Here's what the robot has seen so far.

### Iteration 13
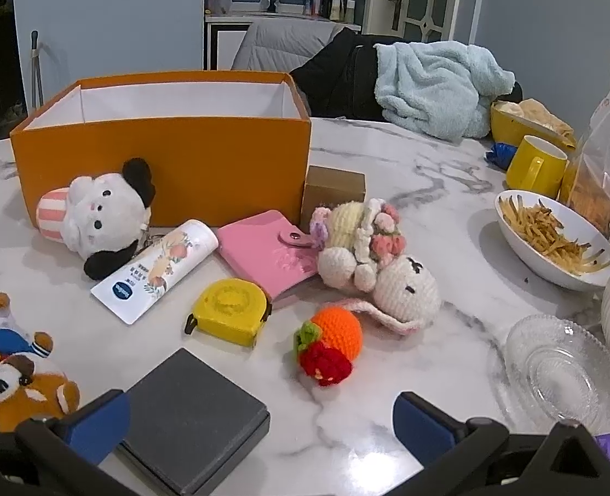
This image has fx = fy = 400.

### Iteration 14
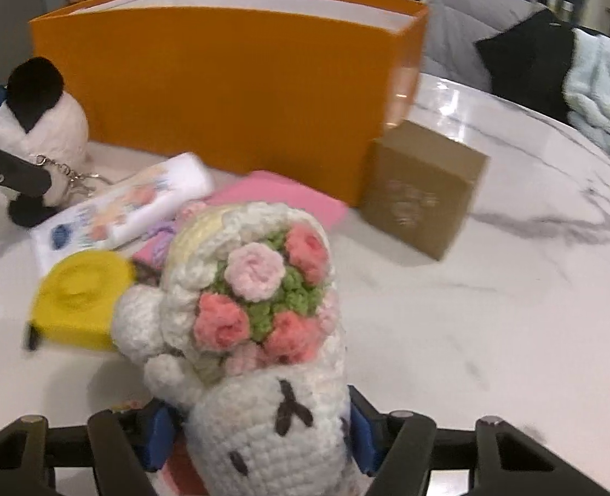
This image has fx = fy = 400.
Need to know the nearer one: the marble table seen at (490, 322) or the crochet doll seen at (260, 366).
the crochet doll
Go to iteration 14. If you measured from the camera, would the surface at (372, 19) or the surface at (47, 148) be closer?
the surface at (47, 148)
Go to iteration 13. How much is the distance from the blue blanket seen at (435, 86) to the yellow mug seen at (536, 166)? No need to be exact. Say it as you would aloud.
eleven inches
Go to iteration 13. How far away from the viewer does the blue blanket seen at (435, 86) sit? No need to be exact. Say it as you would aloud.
twenty-nine inches
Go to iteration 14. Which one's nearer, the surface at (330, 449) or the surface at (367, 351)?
the surface at (330, 449)
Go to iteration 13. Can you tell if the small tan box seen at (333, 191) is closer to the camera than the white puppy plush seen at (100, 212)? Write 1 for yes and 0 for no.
0
